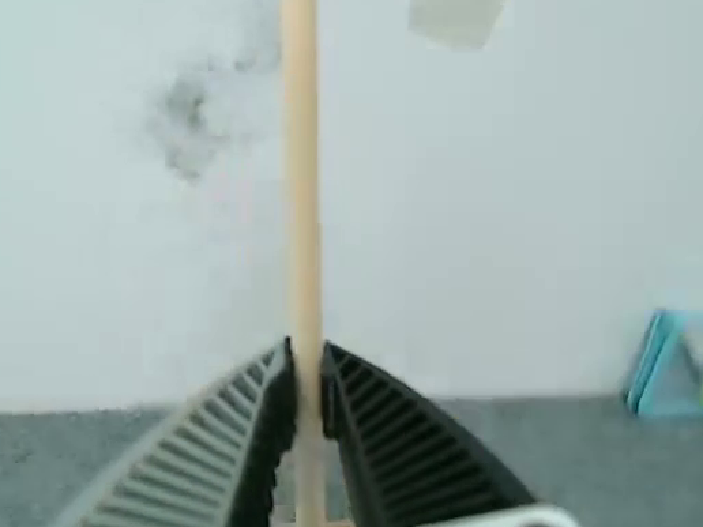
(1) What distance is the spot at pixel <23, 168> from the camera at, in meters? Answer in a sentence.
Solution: The distance between the lens and the spot at pixel <23, 168> is 0.373m.
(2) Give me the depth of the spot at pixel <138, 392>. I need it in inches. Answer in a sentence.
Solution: The spot at pixel <138, 392> is at a depth of 19.9in.
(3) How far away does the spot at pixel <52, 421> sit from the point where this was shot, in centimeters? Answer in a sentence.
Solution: Measured from the camera, the spot at pixel <52, 421> is 44.8cm away.
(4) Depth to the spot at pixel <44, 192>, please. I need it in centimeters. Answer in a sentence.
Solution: From the lens, the spot at pixel <44, 192> is about 38.5cm away.
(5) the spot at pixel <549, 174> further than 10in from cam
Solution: yes
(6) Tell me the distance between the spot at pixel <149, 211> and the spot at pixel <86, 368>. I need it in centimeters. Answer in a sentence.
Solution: Taking depth into account, the spot at pixel <149, 211> and the spot at pixel <86, 368> are 15.1cm apart.
